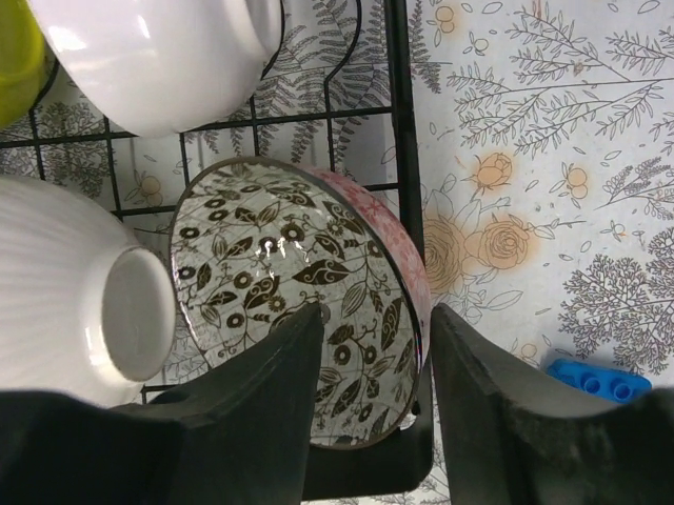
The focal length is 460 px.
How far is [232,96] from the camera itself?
0.591 ft

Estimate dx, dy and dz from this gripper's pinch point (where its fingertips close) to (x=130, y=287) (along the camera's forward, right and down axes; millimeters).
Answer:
(35, -92, -6)

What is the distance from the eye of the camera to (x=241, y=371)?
9.0cm

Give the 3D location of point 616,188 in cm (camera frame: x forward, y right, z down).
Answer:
(23.1, 15.0, -3.4)

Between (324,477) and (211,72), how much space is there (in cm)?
17.0

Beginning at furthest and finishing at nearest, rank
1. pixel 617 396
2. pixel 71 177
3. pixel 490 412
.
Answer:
pixel 71 177, pixel 617 396, pixel 490 412

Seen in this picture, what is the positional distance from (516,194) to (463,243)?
1.51 inches

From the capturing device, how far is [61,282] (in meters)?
0.158

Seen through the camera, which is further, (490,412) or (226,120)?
(226,120)

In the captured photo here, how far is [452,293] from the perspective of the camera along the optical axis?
0.245 meters

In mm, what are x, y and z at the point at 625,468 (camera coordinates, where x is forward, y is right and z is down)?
(33, 22, 17)

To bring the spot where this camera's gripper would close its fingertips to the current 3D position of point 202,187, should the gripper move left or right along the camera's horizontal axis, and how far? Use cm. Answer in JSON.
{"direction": "left", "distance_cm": 6.2}

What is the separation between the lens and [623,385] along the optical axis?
0.222 m

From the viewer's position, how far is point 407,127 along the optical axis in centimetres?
17.9

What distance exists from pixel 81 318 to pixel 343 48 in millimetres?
173

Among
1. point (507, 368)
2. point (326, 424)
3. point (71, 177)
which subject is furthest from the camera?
point (71, 177)

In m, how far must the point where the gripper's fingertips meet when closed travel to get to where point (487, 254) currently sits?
0.117

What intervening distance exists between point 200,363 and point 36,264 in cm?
12.4

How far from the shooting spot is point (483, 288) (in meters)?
0.243

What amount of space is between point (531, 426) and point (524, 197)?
0.214 m

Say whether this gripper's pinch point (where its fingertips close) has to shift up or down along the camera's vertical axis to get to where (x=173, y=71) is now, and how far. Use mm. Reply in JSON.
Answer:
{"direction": "up", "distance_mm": 79}

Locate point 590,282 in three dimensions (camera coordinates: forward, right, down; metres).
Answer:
(0.237, 0.139, 0.016)

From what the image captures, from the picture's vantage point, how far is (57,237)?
0.165m

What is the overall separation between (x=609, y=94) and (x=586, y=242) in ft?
0.258

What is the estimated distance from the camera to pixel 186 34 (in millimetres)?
148

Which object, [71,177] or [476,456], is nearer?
[476,456]

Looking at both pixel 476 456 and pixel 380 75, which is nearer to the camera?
pixel 476 456
